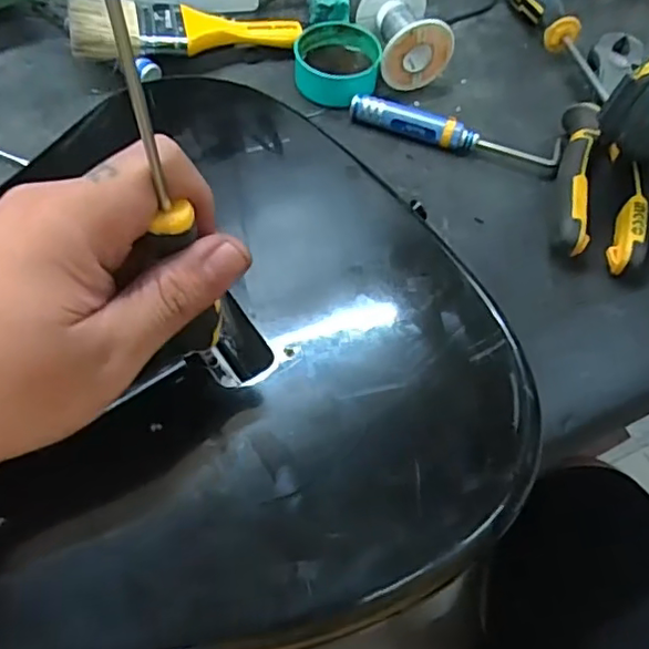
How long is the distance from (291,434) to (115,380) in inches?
3.03

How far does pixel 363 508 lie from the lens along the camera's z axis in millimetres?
246

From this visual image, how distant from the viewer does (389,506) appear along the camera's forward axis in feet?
0.813

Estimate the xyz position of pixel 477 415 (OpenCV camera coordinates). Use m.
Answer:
(0.065, 0.039, 0.271)

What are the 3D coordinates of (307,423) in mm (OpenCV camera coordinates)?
(-7, 41, 265)

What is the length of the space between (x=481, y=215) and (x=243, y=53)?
217mm

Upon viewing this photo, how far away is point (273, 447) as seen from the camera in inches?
10.18

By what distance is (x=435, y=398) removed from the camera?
275mm

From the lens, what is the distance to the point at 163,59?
0.444 m

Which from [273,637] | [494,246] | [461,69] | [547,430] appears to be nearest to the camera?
[273,637]

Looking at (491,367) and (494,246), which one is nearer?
(491,367)

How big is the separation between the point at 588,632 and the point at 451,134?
385 mm

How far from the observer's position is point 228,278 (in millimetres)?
234

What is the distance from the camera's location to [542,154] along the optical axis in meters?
0.436

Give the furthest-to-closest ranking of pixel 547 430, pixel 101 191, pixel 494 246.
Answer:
pixel 494 246, pixel 547 430, pixel 101 191

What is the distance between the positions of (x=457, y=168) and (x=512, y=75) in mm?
110

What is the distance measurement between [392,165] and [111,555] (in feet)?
0.981

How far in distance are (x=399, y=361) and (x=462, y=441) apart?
44mm

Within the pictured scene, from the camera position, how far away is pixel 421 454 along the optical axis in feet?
0.854

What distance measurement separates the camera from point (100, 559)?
9.18 inches

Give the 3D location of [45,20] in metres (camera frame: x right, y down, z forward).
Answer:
(-0.210, -0.229, 0.481)

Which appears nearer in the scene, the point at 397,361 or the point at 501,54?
the point at 397,361

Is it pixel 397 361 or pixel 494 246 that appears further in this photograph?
pixel 494 246
